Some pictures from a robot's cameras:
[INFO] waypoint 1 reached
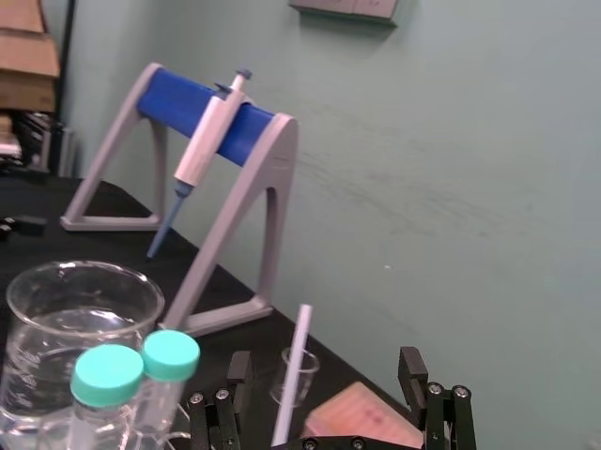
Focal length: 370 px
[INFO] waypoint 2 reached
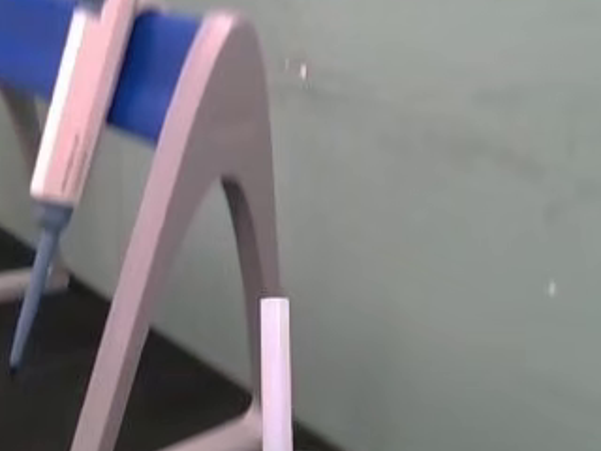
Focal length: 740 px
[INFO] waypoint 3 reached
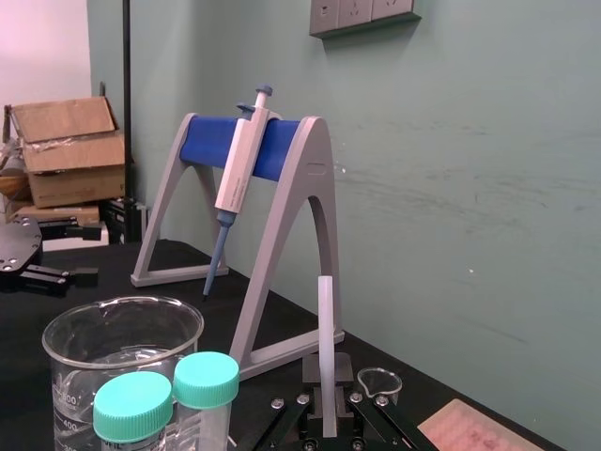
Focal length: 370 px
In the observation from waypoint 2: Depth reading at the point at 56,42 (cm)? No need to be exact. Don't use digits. forty-six centimetres
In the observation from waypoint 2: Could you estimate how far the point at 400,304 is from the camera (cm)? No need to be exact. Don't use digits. seventy-eight centimetres
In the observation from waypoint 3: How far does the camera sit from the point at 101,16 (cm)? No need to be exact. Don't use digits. two hundred one centimetres
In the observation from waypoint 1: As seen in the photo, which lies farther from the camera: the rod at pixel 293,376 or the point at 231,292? the point at 231,292
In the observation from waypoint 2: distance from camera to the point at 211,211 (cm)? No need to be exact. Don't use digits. ninety-five centimetres
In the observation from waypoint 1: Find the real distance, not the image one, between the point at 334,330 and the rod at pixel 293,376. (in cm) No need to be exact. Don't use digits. sixty-one centimetres
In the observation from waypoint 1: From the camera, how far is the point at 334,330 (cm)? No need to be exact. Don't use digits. eighty-one centimetres
